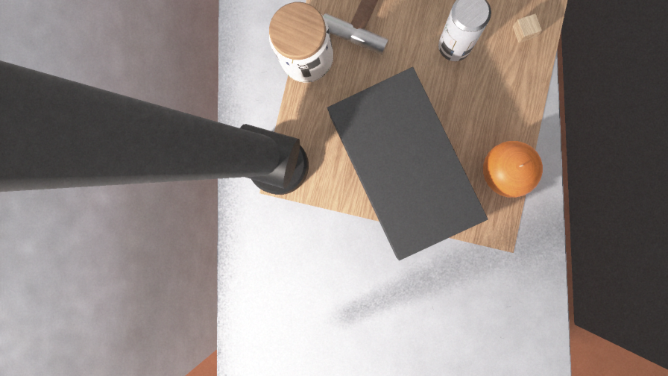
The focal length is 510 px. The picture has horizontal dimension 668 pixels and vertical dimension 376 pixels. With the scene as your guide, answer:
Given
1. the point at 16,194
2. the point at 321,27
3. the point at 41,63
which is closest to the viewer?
the point at 16,194

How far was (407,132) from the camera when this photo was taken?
73.3 centimetres

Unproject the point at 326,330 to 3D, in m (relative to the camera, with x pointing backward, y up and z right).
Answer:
(-0.798, -0.224, -0.012)

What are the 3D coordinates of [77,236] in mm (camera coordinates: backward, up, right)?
(-684, -66, -345)

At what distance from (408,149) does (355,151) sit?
0.247 feet

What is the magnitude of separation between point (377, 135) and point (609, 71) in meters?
0.895

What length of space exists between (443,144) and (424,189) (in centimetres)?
7.0

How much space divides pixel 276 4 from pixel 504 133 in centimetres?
42.6

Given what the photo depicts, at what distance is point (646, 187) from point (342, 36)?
80.7cm

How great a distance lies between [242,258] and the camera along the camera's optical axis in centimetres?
81.4

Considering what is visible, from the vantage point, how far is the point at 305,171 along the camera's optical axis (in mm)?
785

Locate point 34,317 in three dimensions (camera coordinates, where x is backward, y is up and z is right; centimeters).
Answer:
(-59.3, -15.1, -35.0)

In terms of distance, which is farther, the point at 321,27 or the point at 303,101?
the point at 303,101

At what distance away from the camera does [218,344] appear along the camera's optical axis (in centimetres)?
80.7

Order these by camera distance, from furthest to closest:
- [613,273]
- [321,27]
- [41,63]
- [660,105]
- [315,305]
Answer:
[613,273] → [660,105] → [315,305] → [321,27] → [41,63]

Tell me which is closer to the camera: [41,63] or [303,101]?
[41,63]

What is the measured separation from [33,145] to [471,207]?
1.998ft

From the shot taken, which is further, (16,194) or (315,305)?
(315,305)

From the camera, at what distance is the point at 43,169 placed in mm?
213

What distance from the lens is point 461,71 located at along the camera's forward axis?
2.663 ft

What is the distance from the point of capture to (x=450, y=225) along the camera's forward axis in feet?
2.361

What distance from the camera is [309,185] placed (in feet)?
2.673

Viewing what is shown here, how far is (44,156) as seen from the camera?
207 millimetres
